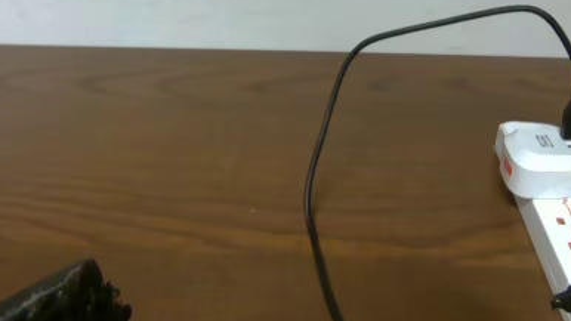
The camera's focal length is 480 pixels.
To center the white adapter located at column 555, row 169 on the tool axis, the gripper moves 14.4 cm right and 8.9 cm down.
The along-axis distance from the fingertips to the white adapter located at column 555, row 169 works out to 20.8 cm.
